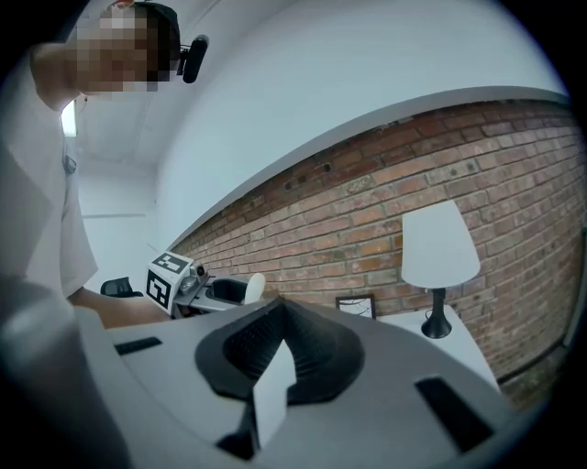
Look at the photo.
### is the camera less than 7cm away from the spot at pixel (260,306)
no

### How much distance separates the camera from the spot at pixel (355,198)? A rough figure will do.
around 47cm

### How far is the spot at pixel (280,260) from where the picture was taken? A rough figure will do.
around 67cm

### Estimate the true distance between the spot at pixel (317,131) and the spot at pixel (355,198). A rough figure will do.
around 27cm

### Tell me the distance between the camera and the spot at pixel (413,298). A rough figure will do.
around 37cm

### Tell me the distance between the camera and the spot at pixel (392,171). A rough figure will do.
around 40cm

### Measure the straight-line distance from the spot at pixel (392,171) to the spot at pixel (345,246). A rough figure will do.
around 32cm

